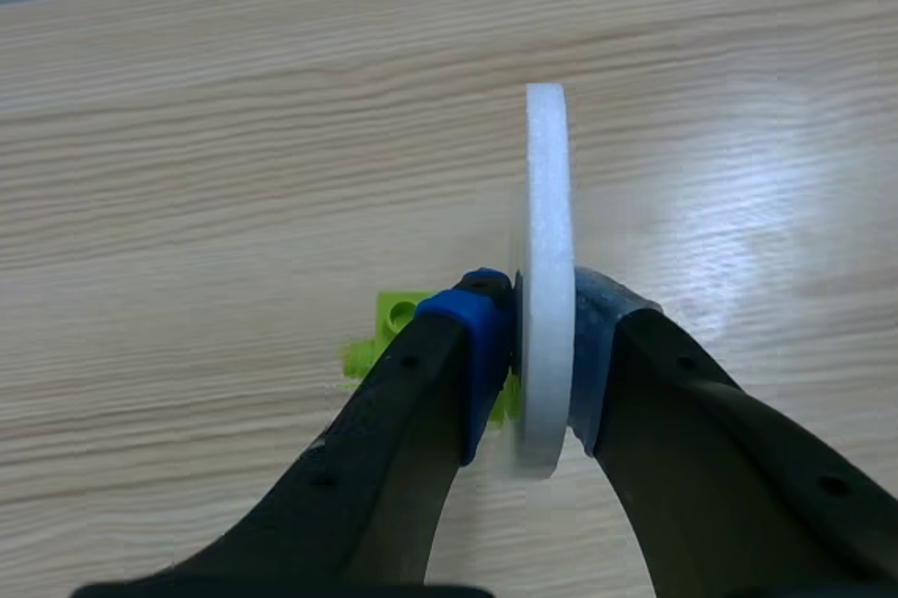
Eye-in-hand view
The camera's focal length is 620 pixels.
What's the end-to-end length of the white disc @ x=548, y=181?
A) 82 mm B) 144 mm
A) 82 mm

